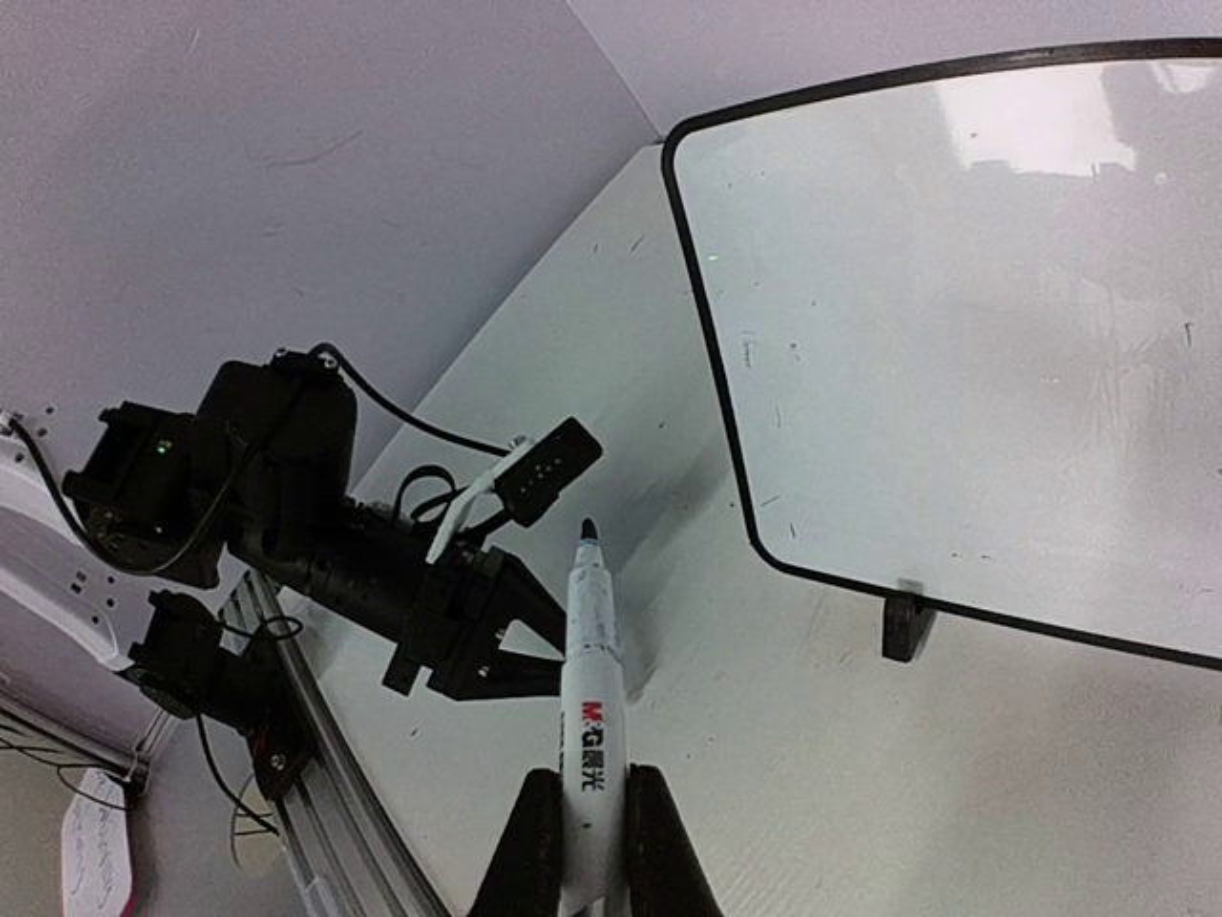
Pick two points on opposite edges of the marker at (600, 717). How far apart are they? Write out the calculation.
True size ≈ 1.0 cm
Endpoints: (560, 717), (625, 717)
Size in pixels = 625 - 560 = 65 px
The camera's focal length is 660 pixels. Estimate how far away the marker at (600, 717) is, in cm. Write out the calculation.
Distance = focal length × true size / size in pixels = 660 × 1.0 / 65 = 10.2 cm
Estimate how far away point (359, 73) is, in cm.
59.7
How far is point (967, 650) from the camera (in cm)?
25.3
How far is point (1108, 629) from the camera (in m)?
0.195
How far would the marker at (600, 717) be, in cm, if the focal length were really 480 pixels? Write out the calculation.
Distance = focal length × true size / size in pixels = 480 × 1.0 / 65 = 7.4 cm
